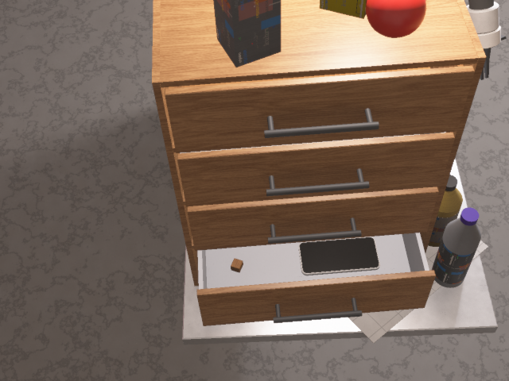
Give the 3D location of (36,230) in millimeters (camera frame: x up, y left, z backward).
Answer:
(-146, 794, -2572)

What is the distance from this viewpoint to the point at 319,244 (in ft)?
4.649

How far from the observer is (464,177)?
265.1cm

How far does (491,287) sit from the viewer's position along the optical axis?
237.3cm

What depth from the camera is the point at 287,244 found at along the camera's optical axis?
1.429 metres

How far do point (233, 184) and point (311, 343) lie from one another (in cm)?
128.0

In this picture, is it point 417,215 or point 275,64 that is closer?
point 275,64

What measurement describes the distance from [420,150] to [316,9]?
0.267 meters

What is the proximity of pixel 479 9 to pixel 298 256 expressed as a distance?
0.619 m

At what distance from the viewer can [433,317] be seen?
134.0cm

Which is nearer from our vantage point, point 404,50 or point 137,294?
point 404,50

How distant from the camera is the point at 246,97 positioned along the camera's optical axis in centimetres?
96.2

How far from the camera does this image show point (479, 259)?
4.629 feet

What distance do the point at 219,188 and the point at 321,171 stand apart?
163 mm

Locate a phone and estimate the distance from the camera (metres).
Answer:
(339,255), 1.400 metres

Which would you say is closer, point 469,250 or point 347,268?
point 469,250

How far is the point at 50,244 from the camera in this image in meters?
2.533

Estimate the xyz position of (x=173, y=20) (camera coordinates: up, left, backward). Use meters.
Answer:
(0.246, 0.116, -1.018)
